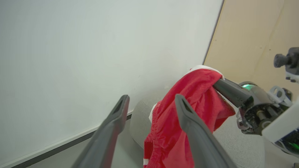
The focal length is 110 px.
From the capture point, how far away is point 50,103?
0.478 metres

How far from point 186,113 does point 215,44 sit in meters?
1.545

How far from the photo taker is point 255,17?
1023mm

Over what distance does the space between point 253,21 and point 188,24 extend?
68.2 centimetres

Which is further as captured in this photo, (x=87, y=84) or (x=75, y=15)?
(x=87, y=84)

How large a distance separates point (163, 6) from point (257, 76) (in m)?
1.163

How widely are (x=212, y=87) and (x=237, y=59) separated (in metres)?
1.402

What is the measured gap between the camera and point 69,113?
0.554 m

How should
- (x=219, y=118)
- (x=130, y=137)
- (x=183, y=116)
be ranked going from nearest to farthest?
(x=183, y=116) → (x=219, y=118) → (x=130, y=137)

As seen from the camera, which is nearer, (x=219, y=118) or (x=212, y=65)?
(x=219, y=118)

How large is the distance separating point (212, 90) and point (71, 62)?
545mm

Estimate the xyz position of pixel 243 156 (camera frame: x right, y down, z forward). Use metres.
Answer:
(0.302, 0.216, 0.349)

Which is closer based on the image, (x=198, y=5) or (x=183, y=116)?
(x=183, y=116)

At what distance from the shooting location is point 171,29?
0.848m

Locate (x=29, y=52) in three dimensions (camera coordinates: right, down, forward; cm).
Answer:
(-42.1, -13.2, 37.1)

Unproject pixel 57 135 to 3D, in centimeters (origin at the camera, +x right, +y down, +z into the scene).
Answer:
(-46.3, 22.6, 54.5)

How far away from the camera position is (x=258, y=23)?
3.290 ft

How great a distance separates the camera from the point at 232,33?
1.171 metres

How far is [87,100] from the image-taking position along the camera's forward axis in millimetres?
596

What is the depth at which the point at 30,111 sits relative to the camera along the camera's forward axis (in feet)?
1.425

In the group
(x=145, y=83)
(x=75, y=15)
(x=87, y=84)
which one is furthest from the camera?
(x=145, y=83)

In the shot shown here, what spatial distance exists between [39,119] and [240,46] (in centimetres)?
172.1

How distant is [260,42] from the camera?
102.4cm
